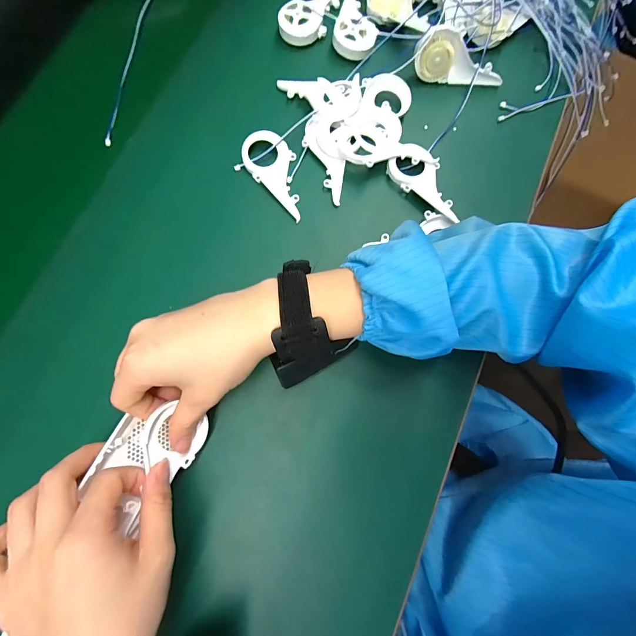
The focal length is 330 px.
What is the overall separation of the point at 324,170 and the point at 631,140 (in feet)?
2.151

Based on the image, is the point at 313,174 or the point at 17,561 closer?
the point at 17,561

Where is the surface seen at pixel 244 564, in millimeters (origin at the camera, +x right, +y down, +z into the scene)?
(-57, 191, 259)

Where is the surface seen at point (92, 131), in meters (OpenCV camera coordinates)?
(-0.225, -0.187, 0.335)

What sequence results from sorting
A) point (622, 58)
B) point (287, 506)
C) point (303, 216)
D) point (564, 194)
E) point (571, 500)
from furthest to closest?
1. point (564, 194)
2. point (622, 58)
3. point (303, 216)
4. point (287, 506)
5. point (571, 500)

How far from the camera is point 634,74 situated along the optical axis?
1.812ft

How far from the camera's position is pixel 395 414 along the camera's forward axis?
285mm

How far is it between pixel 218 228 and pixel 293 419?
18.9cm

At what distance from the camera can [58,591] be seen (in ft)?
0.581

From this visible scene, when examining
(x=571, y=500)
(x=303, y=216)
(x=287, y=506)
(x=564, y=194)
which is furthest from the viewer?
(x=564, y=194)

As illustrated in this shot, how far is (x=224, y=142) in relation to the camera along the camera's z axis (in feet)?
1.091

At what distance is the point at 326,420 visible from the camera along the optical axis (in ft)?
0.938

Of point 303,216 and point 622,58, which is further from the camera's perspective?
point 622,58

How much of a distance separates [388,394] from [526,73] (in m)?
0.371

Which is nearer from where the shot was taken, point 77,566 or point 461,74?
point 77,566

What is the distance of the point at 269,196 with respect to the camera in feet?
1.042

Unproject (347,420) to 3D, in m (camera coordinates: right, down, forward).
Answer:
(0.025, 0.088, 0.286)

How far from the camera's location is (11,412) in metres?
0.287

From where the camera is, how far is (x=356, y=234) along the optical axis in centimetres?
31.5

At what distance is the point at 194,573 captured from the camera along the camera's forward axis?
0.252 m

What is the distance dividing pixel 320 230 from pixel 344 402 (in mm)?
158

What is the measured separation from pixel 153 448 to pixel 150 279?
14.9 centimetres

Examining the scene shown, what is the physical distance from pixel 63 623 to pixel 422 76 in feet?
1.637
